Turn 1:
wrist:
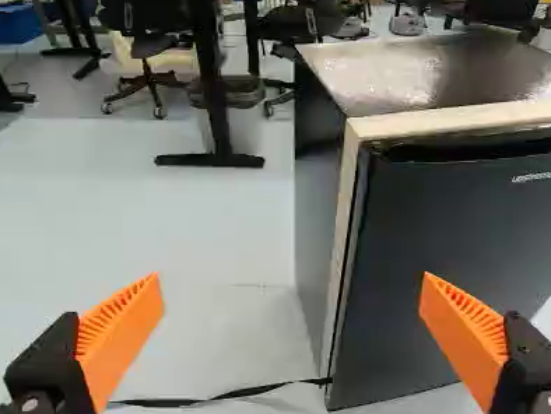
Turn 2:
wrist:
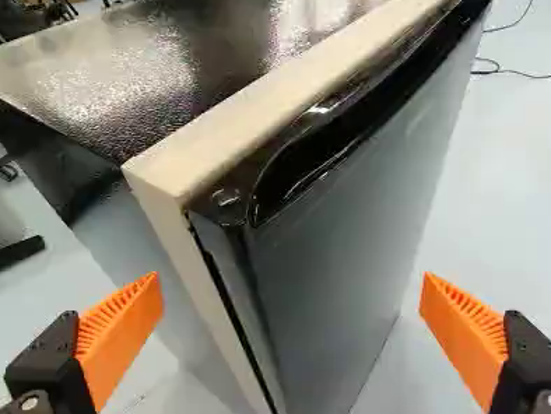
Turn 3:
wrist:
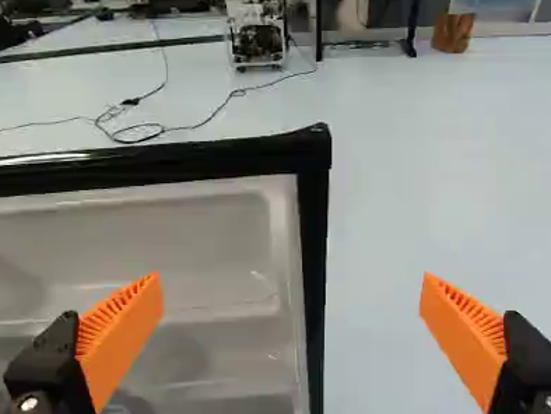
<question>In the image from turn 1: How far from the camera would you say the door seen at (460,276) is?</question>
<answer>Maybe 21.2 in.</answer>
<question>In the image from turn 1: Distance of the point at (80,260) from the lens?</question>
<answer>Somewhere near 50.4 in.</answer>
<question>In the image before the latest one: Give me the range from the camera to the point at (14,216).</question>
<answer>Depth: 50.3 in.</answer>
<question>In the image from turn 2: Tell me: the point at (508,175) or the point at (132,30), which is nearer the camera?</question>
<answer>The point at (132,30).</answer>
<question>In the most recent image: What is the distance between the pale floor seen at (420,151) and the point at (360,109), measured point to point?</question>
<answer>Estimated: 24.3 in.</answer>
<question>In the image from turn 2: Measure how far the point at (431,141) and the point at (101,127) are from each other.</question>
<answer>About 13.4 in, straight-line.</answer>
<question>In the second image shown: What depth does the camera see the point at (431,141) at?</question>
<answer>It's roughly 15.2 in from the lens.</answer>
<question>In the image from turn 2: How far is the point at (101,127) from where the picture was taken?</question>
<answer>Maybe 8.9 in.</answer>
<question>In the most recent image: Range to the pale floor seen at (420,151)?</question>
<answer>Close to 70.4 in.</answer>
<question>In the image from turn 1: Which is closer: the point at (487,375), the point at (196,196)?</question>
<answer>the point at (487,375)</answer>
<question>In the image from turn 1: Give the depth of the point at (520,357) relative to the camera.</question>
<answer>Looks like 4.4 in.</answer>
